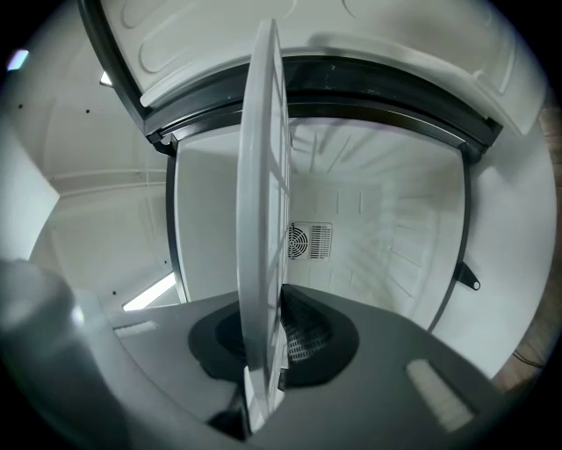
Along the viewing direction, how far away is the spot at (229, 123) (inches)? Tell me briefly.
Close to 5.2 in.
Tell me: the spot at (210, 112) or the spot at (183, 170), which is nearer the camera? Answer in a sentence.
The spot at (210, 112) is nearer.
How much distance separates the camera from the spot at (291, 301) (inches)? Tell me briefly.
About 3.5 in.
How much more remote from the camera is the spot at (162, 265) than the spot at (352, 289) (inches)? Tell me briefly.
Close to 60.0 in.
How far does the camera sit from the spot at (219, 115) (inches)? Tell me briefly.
4.6 in.
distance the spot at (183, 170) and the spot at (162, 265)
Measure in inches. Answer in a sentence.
The distance is about 106.4 in.
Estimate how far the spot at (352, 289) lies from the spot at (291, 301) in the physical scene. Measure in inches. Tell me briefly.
About 12.7 in, straight-line.
